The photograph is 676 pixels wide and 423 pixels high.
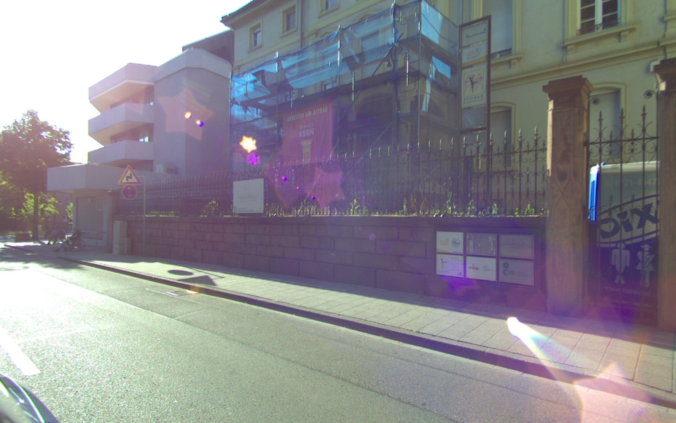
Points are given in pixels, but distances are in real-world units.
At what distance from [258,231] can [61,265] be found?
7.73 m

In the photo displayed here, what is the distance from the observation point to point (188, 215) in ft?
45.9

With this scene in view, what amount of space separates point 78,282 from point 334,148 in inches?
302

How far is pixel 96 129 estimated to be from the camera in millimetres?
32912

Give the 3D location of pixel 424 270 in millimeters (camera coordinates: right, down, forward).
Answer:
(1662, 1092, 7396)

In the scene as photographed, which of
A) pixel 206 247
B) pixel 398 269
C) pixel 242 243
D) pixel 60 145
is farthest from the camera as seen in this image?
pixel 60 145

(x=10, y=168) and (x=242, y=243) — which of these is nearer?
(x=242, y=243)

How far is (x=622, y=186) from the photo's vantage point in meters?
5.78

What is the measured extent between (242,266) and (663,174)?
31.9ft

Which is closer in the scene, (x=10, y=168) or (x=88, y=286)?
(x=88, y=286)

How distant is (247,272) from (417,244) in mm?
4971

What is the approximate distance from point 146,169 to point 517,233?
99.4 feet

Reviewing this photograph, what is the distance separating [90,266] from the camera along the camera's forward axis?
13519 millimetres

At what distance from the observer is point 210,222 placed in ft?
41.6

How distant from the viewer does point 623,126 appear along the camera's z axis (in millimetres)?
5426

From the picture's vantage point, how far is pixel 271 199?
10789mm

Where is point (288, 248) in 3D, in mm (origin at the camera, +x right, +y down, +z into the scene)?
(-1282, 940, 10054)

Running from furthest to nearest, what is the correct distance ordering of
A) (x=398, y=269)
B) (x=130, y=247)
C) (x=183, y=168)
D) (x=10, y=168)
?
(x=10, y=168) > (x=183, y=168) > (x=130, y=247) > (x=398, y=269)

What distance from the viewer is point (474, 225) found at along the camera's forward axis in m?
6.64

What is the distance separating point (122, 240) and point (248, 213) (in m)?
8.21

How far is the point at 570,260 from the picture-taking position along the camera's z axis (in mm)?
5664

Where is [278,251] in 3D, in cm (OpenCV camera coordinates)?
(-159, 104, 1036)

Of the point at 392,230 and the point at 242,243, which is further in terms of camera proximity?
the point at 242,243
